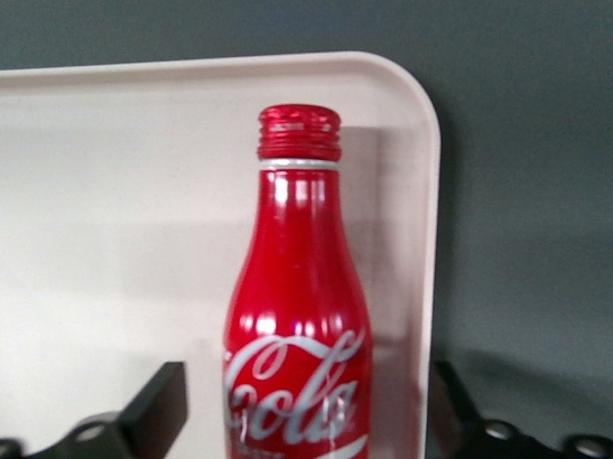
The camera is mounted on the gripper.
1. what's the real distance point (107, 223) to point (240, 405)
around 11.7 cm
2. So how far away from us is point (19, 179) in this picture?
around 22.2 cm
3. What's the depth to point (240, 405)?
around 13.8 cm
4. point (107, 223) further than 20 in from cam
no
